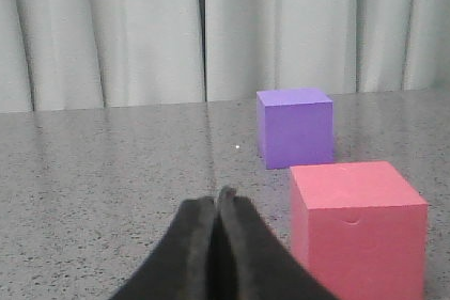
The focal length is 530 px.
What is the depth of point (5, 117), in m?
0.697
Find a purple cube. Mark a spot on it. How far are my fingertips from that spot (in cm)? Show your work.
Where the fingertips would meet: pixel (212, 262), depth ~ 11.6 cm
Purple cube: pixel (293, 115), depth ~ 46.3 cm
Forward = object depth - fingertip depth = 46.3 - 11.6 = 34.7 cm
Right of the fingertips ~ 7.0 cm
Down from the fingertips ~ -3.1 cm
Total distance = sqrt(forward**2 + right**2 + down**2) = sqrt(34.7**2 + 7.0**2 + (-3.1)**2) = 35.5 cm
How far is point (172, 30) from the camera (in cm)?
70.4
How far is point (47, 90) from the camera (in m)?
0.720
